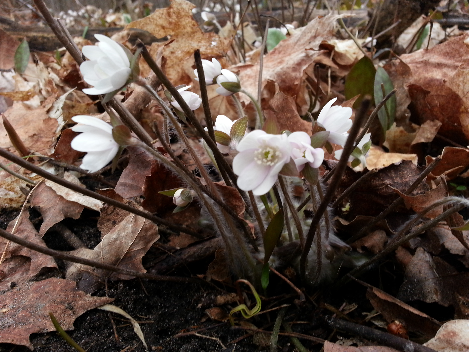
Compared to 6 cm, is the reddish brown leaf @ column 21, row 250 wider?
no
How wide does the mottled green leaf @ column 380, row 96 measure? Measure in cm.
approximately 1.4 cm
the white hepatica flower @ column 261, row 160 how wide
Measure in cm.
approximately 2.2 cm
